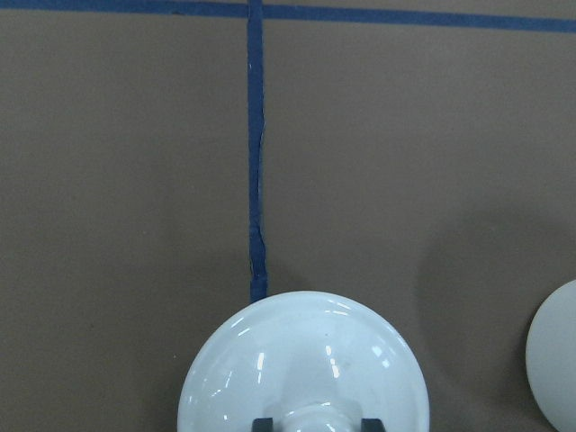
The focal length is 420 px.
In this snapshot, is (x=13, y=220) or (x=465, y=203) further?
(x=465, y=203)

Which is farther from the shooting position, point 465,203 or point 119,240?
point 465,203

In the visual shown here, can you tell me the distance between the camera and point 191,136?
220mm

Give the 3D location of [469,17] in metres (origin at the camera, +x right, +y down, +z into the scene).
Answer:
(0.107, -0.119, 0.247)

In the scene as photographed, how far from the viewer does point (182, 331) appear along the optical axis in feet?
0.688

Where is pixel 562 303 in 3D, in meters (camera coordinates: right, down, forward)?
(0.144, 0.045, 0.220)

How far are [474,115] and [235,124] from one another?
0.136m

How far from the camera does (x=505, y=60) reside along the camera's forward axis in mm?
246

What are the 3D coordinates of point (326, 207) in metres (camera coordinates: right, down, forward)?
(0.020, -0.006, 0.223)

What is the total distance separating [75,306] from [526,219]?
0.247m

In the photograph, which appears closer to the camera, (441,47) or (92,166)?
(92,166)

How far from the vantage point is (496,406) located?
22.4 centimetres

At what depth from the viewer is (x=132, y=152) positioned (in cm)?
21.7

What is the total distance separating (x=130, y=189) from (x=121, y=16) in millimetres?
95

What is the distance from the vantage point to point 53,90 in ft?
0.711

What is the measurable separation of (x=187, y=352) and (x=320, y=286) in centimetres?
7.5

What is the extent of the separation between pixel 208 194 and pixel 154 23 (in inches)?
3.88

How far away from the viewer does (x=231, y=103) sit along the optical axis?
0.225 metres

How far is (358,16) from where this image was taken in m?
0.240

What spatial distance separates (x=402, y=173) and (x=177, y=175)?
0.121 m

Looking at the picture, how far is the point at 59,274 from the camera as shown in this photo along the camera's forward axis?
20.8 centimetres
